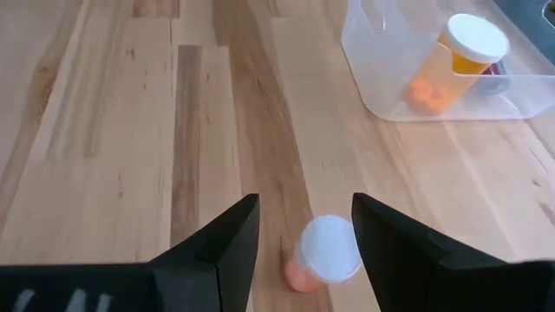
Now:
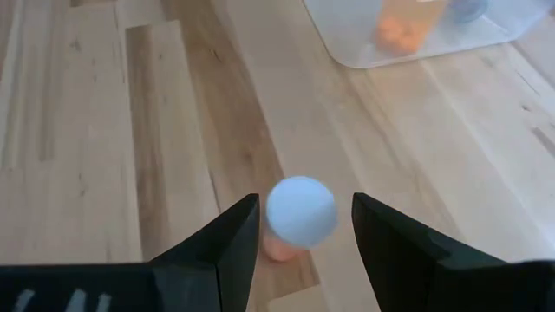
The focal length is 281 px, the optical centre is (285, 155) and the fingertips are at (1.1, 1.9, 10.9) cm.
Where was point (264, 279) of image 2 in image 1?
[283, 307]
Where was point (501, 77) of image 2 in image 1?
[514, 150]
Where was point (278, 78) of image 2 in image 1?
[314, 116]
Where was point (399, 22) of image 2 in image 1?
[429, 84]
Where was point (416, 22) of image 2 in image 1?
[445, 89]
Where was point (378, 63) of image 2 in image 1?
[406, 119]
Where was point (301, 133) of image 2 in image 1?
[330, 172]
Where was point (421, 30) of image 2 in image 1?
[448, 96]
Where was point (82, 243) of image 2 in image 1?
[113, 243]
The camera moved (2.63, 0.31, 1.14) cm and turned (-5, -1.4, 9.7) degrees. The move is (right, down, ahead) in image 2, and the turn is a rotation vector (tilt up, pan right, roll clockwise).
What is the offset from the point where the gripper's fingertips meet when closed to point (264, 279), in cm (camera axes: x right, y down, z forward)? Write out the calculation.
In image 1: (283, 307)
Lens distortion: small
Corrected for the turn = (283, 307) rotated by (5, 1.4, -9.7) degrees = (312, 275)
Disparity in x = 312 - 264 = 48 px
Pixels from centre = 312 - 285 = 27 px
Depth = (focal length * move right - pixels from centre * move ahead) / disparity = (281 * 2.63 - 27 * 1.14) / 48 = (739.03 - 30.78) / 48 = 708.25 / 48 = 14.8 cm
Right of the camera = (x - centre x) * depth / focal length = (264 - 285) * 14.8 / 281 = -1.1 cm
Down from the camera = (y - centre y) * depth / focal length = (279 - 155) * 14.8 / 281 = 6.5 cm
From the fingertips = (right, down, depth) - fingertips = (-1.1, 6.5, 14.8) - (1.1, 1.9, 10.9) = (-2.2, 4.6, 3.9) cm
Would the fingertips close on that exact spot? no
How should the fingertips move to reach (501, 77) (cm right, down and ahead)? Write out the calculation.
In image 1: (514, 150)
Lens distortion: small
Corrected for the turn = (514, 150) rotated by (5, 1.4, -9.7) degrees = (522, 85)
Disparity in x = 522 - 501 = 21 px
Pixels from centre = 522 - 285 = 237 px
Depth = (focal length * move right - pixels from centre * move ahead) / disparity = (281 * 2.63 - 237 * 1.14) / 21 = (739.03 - 270.18) / 21 = 468.85 / 21 = 22.3 cm
Right of the camera ~ 17.4 cm
Down from the camera ~ -6.3 cm
From the fingertips = (right, down, depth) - fingertips = (17.4, -6.3, 22.3) - (1.1, 1.9, 10.9) = (16.3, -8.2, 11.4) cm
Would the fingertips close on that exact spot? no
